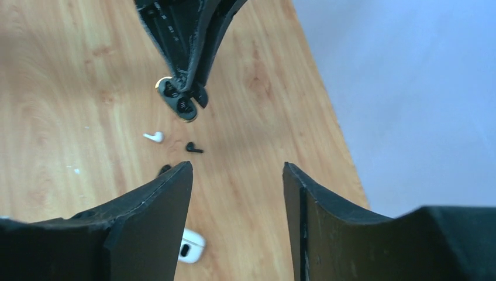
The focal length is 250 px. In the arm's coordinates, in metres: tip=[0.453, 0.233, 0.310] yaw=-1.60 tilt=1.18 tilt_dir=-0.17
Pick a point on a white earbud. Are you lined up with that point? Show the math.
White earbud: at (157, 137)
Spot straight below the gripper: (186, 197)
Offset right in the picture ≈ -0.054 m
Offset up in the picture ≈ 0.094 m
Picture right, in the arm's axes = (cos(yaw), sin(yaw)) = (cos(-1.60), sin(-1.60)) = (-0.029, -1.000)
Picture up, in the arm's axes = (-sin(yaw), cos(yaw)) = (1.000, -0.029)
Move = offset right × picture right + offset up × picture up = -0.054 × (-0.029, -1.000) + 0.094 × (1.000, -0.029) = (0.096, 0.051) m
New position = tip + move = (0.453, 0.233) + (0.096, 0.051) = (0.549, 0.284) m
Distance to move = √(0.096² + 0.051²) = 0.109 m
Lined up (within 0.02 m)? 0.109 ≥ 0.02, so no
